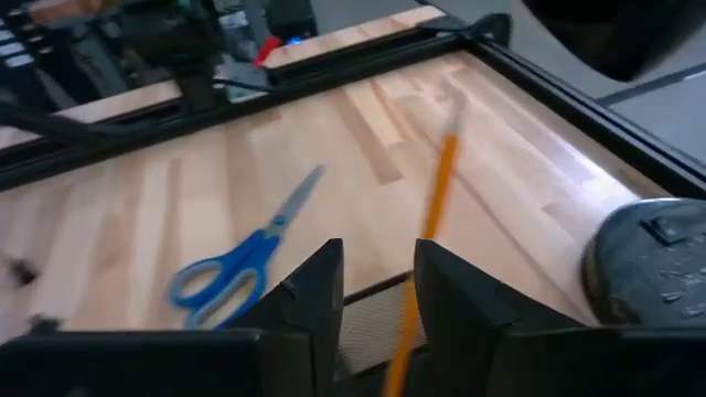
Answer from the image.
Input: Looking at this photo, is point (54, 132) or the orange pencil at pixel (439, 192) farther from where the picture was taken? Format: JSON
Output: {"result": "point (54, 132)"}
